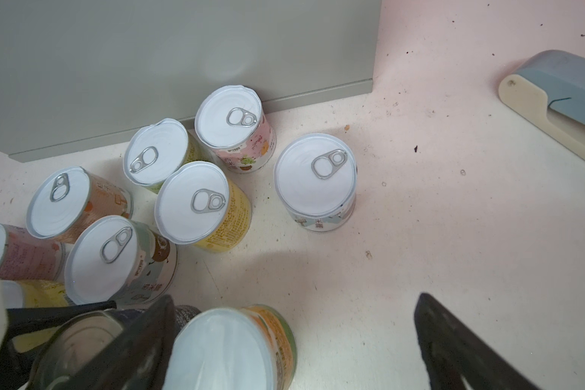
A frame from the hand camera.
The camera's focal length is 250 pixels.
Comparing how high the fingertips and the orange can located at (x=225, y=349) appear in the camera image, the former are higher.
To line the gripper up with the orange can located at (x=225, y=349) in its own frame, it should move 4 centimeters to the left and 8 centimeters down.
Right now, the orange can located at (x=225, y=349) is 10 centimeters from the gripper tips.
